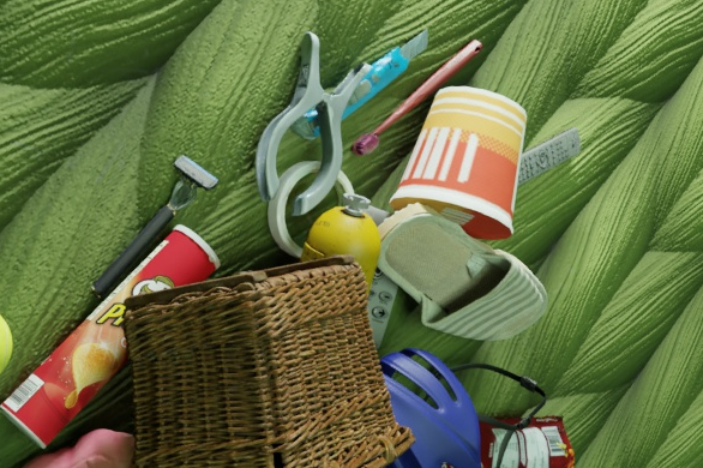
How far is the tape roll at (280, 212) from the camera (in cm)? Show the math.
Edge pixels: (342, 171), (279, 249)
True size across the line of sight ≈ 9.5 cm
Size in pixels = √((342 - 279)² + (249 - 171)²) = 100 px
Focal length ≈ 1100 px
Distance = focal length × true size / size in pixels = 1100 × 9.5 / 100 = 104.5 cm
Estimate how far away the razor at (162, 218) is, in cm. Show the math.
Edge pixels: (209, 171), (91, 290)
True size across the line of sight ≈ 14.5 cm
Size in pixels = √((209 - 91)² + (290 - 171)²) = 168 px
Distance = focal length × true size / size in pixels = 1100 × 14.5 / 168 = 94.9 cm
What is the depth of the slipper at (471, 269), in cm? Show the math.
Edge pixels: (379, 226), (541, 316)
True size across the line of sight ≈ 19.0 cm
Size in pixels = √((541 - 379)² + (316 - 226)²) = 185 px
Distance = focal length × true size / size in pixels = 1100 × 19.0 / 185 = 113.0 cm
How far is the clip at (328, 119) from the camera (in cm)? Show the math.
Edge pixels: (357, 68), (293, 215)
True size across the line of sight ≈ 14.6 cm
Size in pixels = √((357 - 293)² + (215 - 68)²) = 160 px
Distance = focal length × true size / size in pixels = 1100 × 14.6 / 160 = 100.4 cm
